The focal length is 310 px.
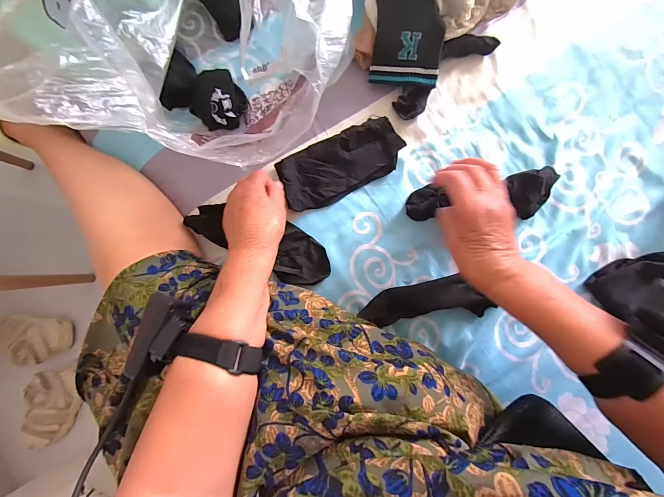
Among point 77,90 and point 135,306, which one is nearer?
point 77,90

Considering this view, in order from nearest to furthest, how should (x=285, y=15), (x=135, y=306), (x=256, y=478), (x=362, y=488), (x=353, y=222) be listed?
(x=362, y=488) < (x=256, y=478) < (x=285, y=15) < (x=135, y=306) < (x=353, y=222)

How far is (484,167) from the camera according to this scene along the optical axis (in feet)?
1.070

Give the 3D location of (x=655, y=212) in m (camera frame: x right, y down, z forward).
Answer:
(0.398, -0.044, 0.386)

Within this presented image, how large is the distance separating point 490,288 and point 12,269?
5.435 feet

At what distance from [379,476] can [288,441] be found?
0.110m

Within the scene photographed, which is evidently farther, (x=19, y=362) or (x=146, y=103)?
(x=19, y=362)

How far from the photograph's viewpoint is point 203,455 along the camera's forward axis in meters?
0.239

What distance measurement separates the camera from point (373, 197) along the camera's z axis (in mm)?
408

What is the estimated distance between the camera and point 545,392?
1.242 feet

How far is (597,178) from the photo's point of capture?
393 millimetres

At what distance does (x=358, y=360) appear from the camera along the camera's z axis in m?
0.289

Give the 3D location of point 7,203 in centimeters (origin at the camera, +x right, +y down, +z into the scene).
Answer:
(-121.1, -16.9, 117.3)

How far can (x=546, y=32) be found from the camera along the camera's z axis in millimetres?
410

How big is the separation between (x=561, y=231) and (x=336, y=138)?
0.997 feet

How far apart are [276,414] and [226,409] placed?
0.041m

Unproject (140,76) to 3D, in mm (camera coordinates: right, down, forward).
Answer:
(-199, -179, 327)

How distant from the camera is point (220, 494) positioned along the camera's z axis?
0.243m

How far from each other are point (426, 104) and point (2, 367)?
1228 millimetres

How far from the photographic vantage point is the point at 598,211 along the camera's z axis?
387 mm

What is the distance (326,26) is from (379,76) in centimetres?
11.9

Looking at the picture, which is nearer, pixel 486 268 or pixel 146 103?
pixel 486 268

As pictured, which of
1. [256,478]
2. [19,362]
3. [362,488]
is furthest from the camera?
[19,362]
